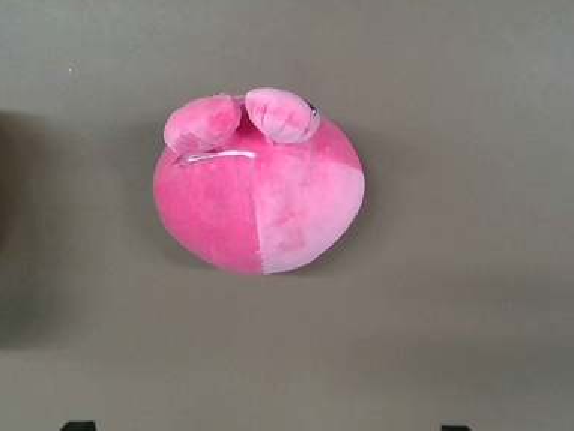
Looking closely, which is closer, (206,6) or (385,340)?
(206,6)

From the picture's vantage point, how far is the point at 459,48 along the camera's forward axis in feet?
1.870

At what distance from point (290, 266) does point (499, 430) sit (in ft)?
1.079

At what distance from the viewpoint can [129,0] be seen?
0.574m

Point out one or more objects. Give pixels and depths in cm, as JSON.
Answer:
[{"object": "toy", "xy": [262, 188], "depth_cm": 46.2}]

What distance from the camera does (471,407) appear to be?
2.087 feet

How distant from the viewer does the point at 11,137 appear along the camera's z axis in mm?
601

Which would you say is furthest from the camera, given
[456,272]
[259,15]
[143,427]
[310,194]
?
[143,427]

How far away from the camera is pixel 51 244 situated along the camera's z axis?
0.620m

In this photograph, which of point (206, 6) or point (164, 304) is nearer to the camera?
point (206, 6)

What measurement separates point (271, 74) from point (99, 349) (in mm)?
347

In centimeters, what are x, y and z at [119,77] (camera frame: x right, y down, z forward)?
(-16.6, -13.7, 58.7)

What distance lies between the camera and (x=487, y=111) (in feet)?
1.901

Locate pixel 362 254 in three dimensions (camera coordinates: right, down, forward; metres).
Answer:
(0.080, 0.041, 0.610)

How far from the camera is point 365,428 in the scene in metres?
0.645

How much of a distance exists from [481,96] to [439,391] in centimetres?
32.1

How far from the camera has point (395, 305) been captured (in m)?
0.618

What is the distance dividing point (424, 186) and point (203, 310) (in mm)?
267
